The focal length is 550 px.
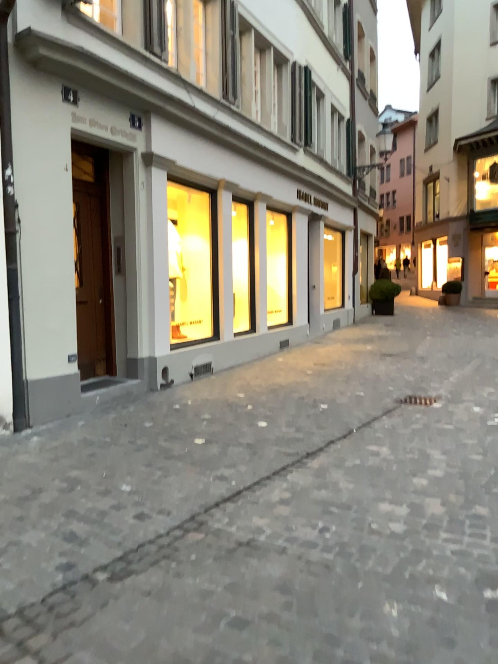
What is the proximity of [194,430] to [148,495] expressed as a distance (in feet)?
4.61

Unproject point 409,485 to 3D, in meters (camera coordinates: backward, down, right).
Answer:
(-3.45, 1.01, 1.02)

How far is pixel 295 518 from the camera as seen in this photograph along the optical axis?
3.02 meters

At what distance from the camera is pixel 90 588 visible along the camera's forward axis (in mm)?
2393

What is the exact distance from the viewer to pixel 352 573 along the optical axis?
2430mm

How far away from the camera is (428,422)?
4883mm

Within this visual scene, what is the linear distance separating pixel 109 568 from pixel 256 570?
2.28ft

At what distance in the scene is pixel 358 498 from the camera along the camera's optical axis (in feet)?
10.8

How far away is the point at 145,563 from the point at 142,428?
7.48 ft

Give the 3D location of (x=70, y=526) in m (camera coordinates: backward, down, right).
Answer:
(-2.98, 1.10, -0.97)

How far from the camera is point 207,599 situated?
228 centimetres

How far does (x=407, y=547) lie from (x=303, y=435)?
6.65 ft

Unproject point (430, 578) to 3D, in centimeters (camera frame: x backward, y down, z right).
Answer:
(-237, 110, 79)

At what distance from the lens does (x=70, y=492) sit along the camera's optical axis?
343 cm

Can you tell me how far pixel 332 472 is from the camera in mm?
3742

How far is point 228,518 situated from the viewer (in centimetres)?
306
